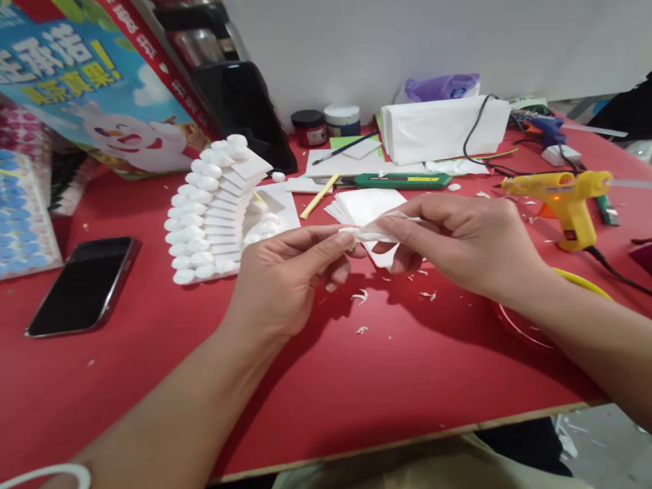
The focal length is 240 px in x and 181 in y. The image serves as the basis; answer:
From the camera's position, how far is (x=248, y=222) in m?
0.327

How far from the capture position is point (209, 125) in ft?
1.231

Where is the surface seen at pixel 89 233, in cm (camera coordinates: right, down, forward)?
(-32.6, -1.9, 37.3)

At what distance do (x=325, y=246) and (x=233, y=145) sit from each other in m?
0.210

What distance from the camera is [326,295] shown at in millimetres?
251

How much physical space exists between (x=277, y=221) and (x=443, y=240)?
0.718 ft

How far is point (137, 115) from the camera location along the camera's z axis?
0.318 meters

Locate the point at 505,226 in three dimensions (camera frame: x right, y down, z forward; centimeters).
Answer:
(10.3, -1.4, 12.4)

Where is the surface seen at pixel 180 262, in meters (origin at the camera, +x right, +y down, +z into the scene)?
(-0.156, 0.026, 0.278)

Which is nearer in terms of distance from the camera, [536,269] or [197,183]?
[536,269]

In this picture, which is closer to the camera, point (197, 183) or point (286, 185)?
point (197, 183)

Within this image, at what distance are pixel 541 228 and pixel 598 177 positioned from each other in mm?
93

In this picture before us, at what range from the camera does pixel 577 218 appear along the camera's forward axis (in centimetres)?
21.3

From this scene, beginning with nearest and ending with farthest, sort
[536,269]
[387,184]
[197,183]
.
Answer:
[536,269], [197,183], [387,184]

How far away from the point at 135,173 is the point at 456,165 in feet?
1.646

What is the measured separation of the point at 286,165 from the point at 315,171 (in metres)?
0.058

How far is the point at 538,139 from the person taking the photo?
13.95 inches

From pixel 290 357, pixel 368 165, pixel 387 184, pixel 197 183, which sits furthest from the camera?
pixel 368 165

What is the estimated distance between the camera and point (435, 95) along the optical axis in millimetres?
362

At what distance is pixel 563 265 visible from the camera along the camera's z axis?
22.8 cm

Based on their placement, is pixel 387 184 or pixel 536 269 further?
pixel 387 184

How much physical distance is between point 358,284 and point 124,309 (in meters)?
0.256

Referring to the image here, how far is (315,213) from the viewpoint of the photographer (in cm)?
33.2
